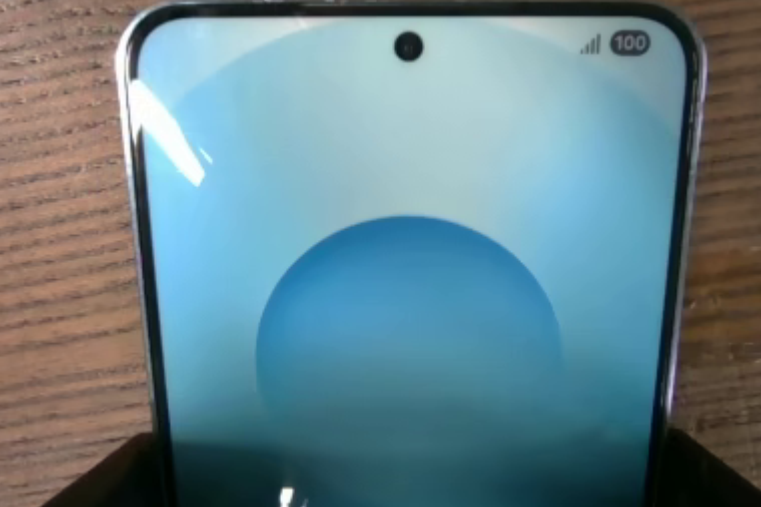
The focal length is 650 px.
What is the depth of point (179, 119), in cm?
7.7
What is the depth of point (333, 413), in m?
0.085
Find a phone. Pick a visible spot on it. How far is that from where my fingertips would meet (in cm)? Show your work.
Where the fingertips would meet: pixel (403, 469), depth ≈ 9.5 cm
Phone: pixel (411, 161), depth ≈ 7.7 cm
Forward = object depth − fingertip depth = 7.7 − 9.5 = -1.8 cm
Right of the fingertips ≈ 0.1 cm
Down from the fingertips ≈ -4.3 cm
Total distance = √(forward² + right² + down²) = √((-1.8)² + 0.1² + (-4.3)²) = 4.7 cm
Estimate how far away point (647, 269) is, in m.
0.081
